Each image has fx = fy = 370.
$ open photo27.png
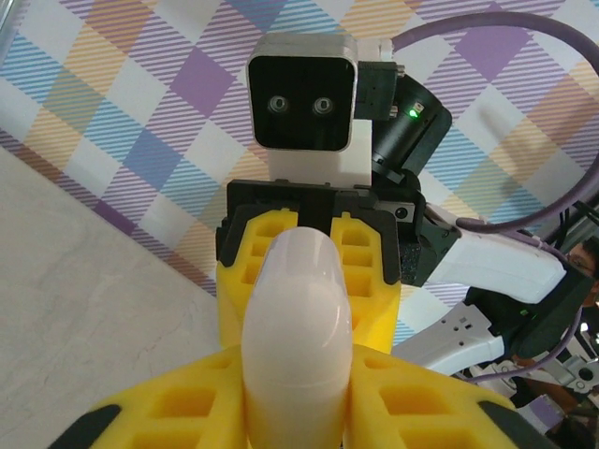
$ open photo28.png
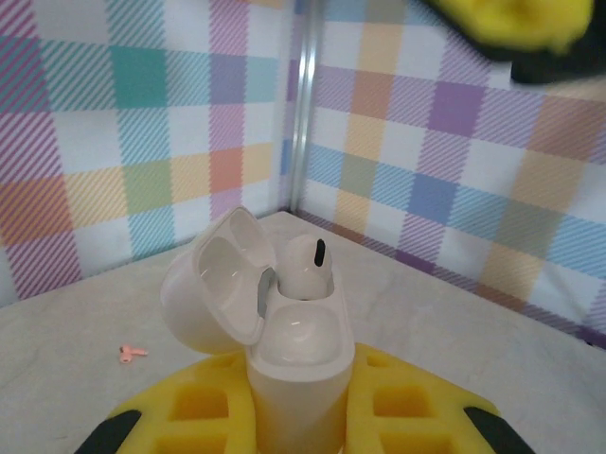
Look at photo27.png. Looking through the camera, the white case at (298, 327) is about 62 millimeters away.
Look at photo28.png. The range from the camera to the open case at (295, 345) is 71 millimeters.
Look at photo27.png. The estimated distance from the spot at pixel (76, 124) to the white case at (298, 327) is 781 millimeters.
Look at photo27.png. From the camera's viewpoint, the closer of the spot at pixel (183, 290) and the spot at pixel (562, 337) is the spot at pixel (562, 337).
